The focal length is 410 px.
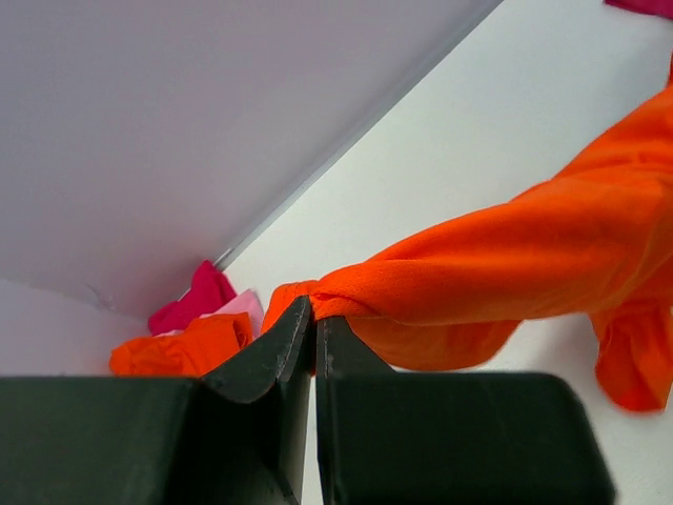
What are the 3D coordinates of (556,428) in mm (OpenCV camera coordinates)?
(18, 14, 33)

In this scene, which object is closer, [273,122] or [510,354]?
[510,354]

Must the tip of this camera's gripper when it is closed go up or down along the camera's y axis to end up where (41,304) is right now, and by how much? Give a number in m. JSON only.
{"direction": "down", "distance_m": 0.049}

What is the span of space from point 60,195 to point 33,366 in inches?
8.80

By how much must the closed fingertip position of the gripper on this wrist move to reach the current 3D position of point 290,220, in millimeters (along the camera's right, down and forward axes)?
(-73, -89, 622)

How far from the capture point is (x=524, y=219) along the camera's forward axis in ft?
0.654

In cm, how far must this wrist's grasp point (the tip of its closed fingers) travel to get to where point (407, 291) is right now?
3.4

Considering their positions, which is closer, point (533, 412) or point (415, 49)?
point (533, 412)

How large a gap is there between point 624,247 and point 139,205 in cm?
61.6

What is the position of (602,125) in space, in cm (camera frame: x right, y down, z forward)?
(39.1, -19.4, 59.0)

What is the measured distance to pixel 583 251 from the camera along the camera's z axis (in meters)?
0.209

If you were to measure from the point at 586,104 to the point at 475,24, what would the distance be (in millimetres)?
278

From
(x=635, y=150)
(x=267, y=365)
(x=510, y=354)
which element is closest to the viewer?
(x=267, y=365)

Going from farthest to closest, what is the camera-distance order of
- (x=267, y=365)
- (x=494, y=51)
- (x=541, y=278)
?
1. (x=494, y=51)
2. (x=541, y=278)
3. (x=267, y=365)

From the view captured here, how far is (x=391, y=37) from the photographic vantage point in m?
0.694

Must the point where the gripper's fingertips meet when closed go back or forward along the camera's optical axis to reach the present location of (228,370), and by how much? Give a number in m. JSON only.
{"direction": "back", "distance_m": 0.067}

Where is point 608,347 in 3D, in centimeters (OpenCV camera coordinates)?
(27.6, 8.9, 40.7)

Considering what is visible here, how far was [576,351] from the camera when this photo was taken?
500 millimetres

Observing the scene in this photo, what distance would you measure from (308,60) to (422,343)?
567mm

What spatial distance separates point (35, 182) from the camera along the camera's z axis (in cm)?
51.9

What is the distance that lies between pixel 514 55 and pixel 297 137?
15.70 inches

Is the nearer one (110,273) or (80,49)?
(80,49)

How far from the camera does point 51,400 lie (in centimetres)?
3.3

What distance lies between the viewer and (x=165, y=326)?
0.750m

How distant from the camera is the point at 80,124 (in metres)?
0.506

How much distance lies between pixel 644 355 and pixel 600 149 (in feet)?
0.789

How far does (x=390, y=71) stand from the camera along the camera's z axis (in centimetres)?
74.2
